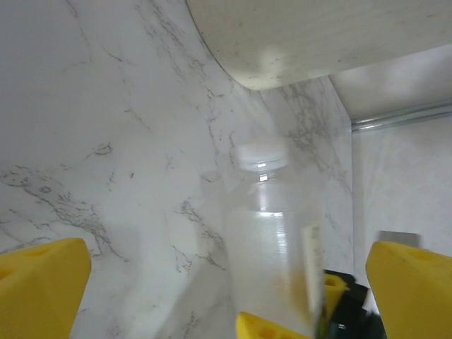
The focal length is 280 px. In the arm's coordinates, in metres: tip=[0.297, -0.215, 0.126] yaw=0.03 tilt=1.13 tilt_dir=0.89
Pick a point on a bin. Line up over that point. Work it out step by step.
Bin: at (318, 35)
Where the gripper would land: (69, 243)
Offset right in the image ≈ 0.134 m
Offset up in the image ≈ 0.178 m
Image right, in the arm's axes = (cos(yaw), sin(yaw)) = (cos(0.03), sin(0.03)) = (1.000, 0.030)
Image up, in the arm's axes = (-sin(yaw), cos(yaw)) = (-0.030, 1.000)
Move = offset right × image right + offset up × image up = 0.134 × (1.000, 0.030) + 0.178 × (-0.030, 1.000) = (0.129, 0.182) m
Goal = tip + move = (0.297, -0.215) + (0.129, 0.182) = (0.426, -0.033) m
Length of the move = √(0.129² + 0.182²) = 0.223 m
Lined up before the move (within 0.02 m)? 0.223 ≥ 0.02, so no
